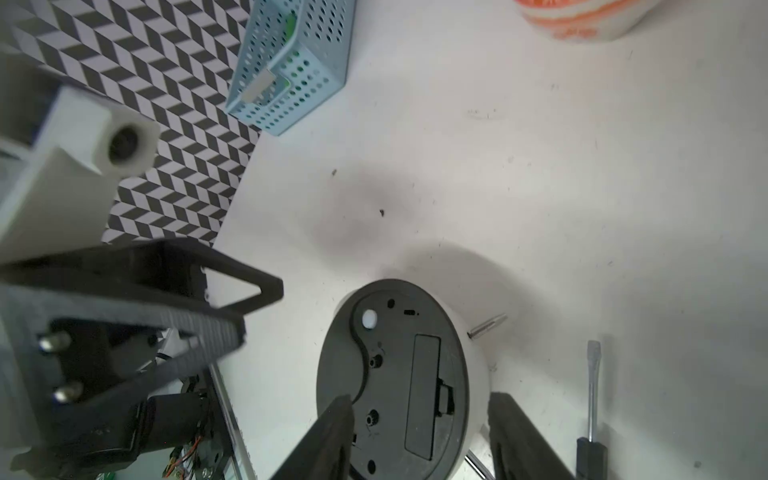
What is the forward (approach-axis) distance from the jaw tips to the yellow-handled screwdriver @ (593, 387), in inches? 1.3
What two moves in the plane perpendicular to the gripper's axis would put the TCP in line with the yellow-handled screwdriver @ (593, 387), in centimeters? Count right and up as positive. +9.4, -3.4
